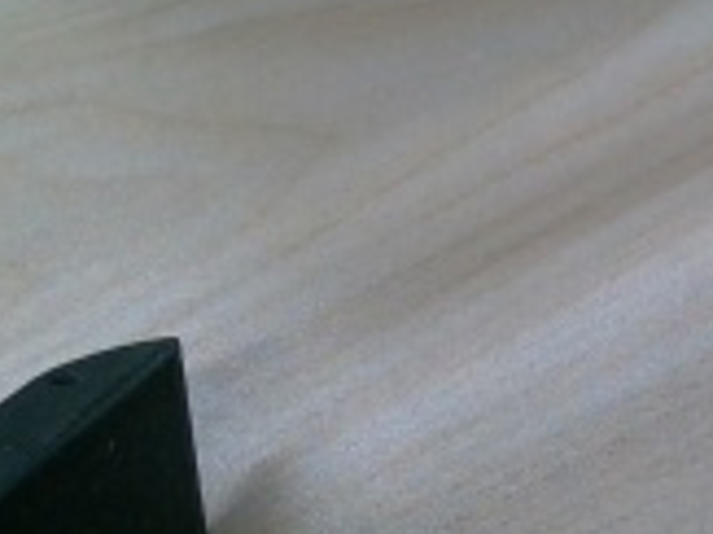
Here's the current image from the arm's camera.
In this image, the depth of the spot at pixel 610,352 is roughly 78 millimeters.
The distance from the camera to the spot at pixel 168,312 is 88 millimeters.
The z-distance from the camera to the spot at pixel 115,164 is 98 millimeters.
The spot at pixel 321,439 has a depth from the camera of 79 millimeters.
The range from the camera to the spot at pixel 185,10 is 107 millimeters.
